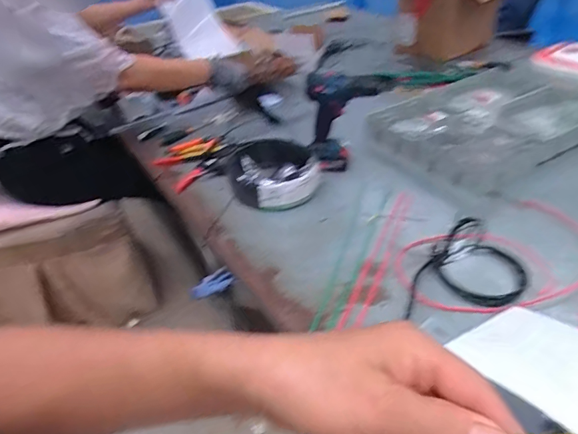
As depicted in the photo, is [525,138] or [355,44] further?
[355,44]

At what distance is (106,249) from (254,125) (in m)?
0.567

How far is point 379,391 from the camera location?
0.209 metres

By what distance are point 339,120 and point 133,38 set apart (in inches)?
36.90

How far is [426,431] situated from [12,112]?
1101 millimetres

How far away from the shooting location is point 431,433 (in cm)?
20.8

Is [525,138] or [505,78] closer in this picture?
[525,138]

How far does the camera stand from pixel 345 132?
997 millimetres

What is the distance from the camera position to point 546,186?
874mm

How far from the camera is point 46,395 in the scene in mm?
256

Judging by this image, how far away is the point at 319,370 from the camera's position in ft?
0.699

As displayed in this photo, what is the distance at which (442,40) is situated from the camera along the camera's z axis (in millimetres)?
1416

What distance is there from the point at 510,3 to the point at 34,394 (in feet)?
7.895

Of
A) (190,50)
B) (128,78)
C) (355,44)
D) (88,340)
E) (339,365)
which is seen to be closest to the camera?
(339,365)

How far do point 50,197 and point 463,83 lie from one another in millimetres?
1192

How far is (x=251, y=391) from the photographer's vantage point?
223mm

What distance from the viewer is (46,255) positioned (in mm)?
1130

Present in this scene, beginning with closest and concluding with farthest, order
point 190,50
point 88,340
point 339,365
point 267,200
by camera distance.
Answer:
point 339,365, point 88,340, point 267,200, point 190,50

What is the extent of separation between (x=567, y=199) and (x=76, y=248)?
1208 millimetres

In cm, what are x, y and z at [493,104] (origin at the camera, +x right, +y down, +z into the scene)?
(41.5, -22.7, 84.0)

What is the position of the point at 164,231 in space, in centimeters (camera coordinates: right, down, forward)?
(-46.7, 5.6, 155.9)

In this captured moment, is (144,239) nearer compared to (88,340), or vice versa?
(88,340)

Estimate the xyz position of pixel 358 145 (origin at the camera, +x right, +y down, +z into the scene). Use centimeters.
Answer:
(16.5, -17.0, 98.3)
